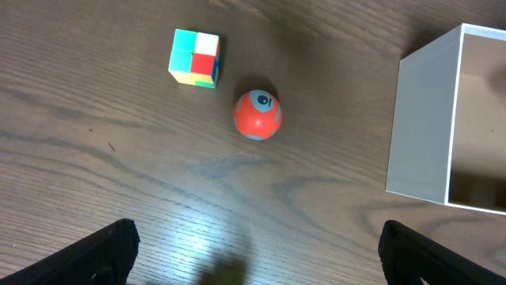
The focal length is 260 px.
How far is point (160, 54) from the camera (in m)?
0.335
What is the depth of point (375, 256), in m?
0.342
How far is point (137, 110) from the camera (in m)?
0.329
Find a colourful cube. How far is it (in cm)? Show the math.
Location: (194, 64)
Edge pixels: (191, 84), (199, 32)
Span in pixels = √((199 - 191)² + (84 - 32)²) = 53 px
Real span ≈ 6.1 cm
Depth = focal length × real span / span in pixels = 260 × 6.1 / 53 = 29.9 cm
